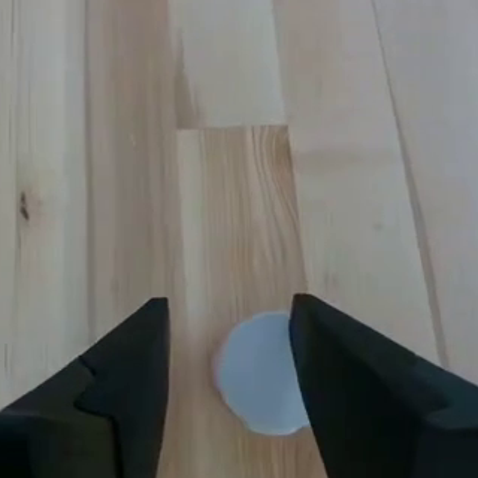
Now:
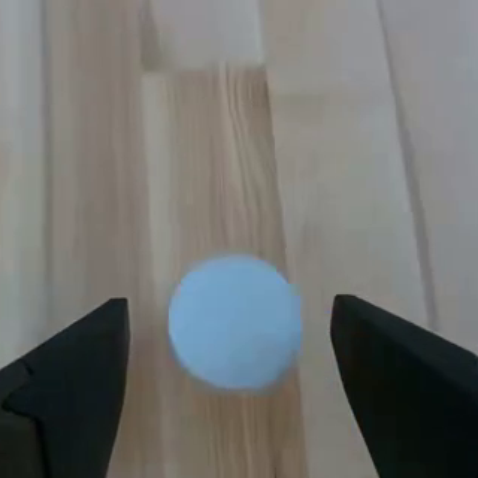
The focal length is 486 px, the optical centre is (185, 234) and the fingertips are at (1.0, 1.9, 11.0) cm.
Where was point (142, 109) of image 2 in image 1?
[177, 162]
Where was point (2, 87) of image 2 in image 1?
[48, 141]
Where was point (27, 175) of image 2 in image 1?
[71, 220]
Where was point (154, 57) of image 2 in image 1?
[187, 116]
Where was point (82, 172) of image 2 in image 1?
[122, 218]
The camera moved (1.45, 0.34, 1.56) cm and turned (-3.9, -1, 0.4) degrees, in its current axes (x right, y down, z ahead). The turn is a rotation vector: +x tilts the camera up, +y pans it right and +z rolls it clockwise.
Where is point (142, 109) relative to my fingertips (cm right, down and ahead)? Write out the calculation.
In image 1: (177, 162)
Lens distortion: small
Without the rotation = (177, 162) rotated by (3.9, 1, -0.4) degrees = (185, 128)
Shift in x = 185 − 142 = 43 px
Pixels from centre = 185 − 185 = 0 px
Depth = (focal length × move right − pixels from centre × move ahead) ÷ shift = (486 × 1.45 − 0 × 1.56) ÷ 43 = (704.7 − 0) ÷ 43 = 704.7 ÷ 43 = 16.4 cm
Right of the camera = (x − centre x) × depth ÷ focal length = (142 − 185) × 16.4 ÷ 486 = -1.5 cm
Down from the camera = (y − centre y) × depth ÷ focal length = (109 − 234) × 16.4 ÷ 486 = -4.2 cm
From the fingertips = (right, down, depth) − fingertips = (-1.5, -4.2, 16.4) − (1.0, 1.9, 11.0) = (-2.5, -6.1, 5.4) cm
Between the fingers? no
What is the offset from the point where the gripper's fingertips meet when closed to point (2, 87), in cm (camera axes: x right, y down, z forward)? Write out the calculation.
In image 1: (48, 141)
Lens distortion: small
Without the rotation = (48, 141) rotated by (3.9, 1, -0.4) degrees = (54, 108)
Shift in x = 54 − 2 = 52 px
Pixels from centre = 54 − 185 = -131 px
Depth = (focal length × move right − pixels from centre × move ahead) ÷ shift = (486 × 1.45 − (-131) × 1.56) ÷ 52 = (704.7 − (-204.36)) ÷ 52 = 909.06 ÷ 52 = 17.5 cm
Right of the camera ≈ -6.7 cm
Down from the camera ≈ -5.4 cm
From the fingertips = (right, down, depth) − fingertips = (-6.7, -5.4, 17.5) − (1.0, 1.9, 11.0) = (-7.7, -7.3, 6.5) cm
Between the fingers? no
